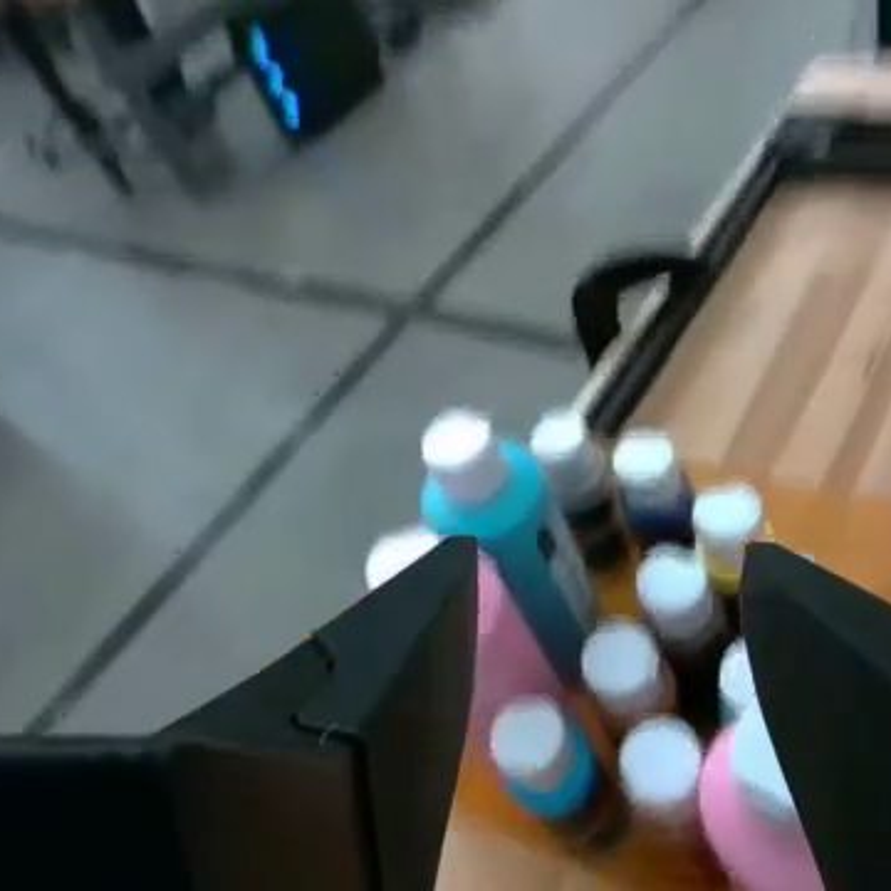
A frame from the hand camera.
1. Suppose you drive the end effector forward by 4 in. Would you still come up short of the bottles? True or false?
True.
